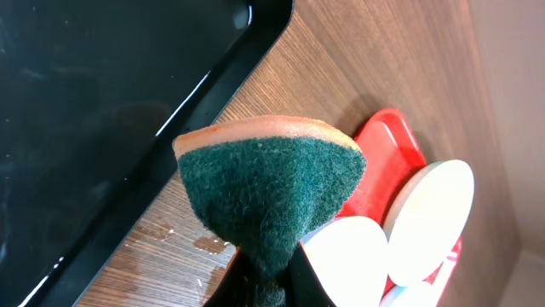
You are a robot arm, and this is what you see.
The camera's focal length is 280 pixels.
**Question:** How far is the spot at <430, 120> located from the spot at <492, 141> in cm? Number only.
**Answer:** 24.9

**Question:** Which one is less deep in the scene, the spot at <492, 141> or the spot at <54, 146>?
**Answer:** spot at <54, 146>

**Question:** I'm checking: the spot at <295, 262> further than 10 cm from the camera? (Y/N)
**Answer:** N

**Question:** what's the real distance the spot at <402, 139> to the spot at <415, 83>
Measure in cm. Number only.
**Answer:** 7.1

